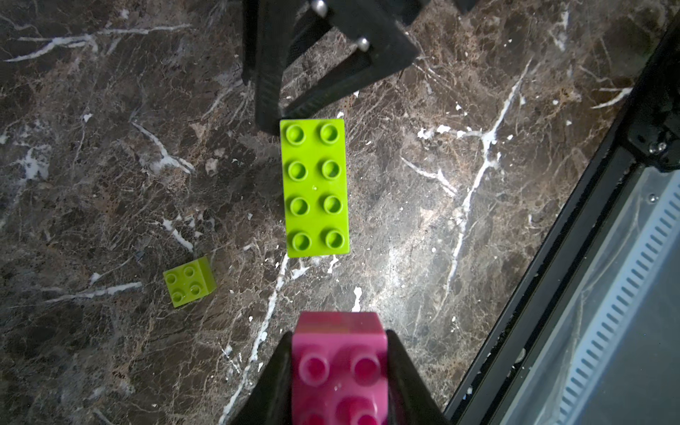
the lime green brick at (x=312, y=139) est. width (millimeters)	31
the pink brick at (x=338, y=341) distance from viewpoint (millimeters)	79
